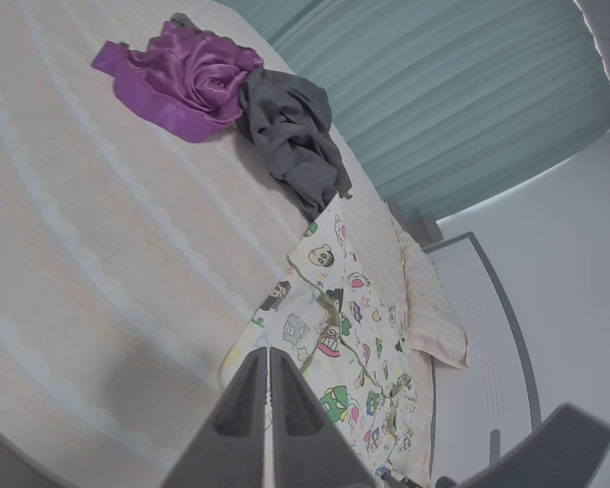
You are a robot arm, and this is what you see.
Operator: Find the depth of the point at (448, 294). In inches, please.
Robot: About 43.6 in
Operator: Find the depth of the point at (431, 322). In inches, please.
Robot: About 28.9 in
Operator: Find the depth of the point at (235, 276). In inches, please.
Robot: About 8.7 in
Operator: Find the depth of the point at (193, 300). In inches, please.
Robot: About 6.7 in
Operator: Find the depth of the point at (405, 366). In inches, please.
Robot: About 20.6 in
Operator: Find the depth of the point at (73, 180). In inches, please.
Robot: About 4.2 in
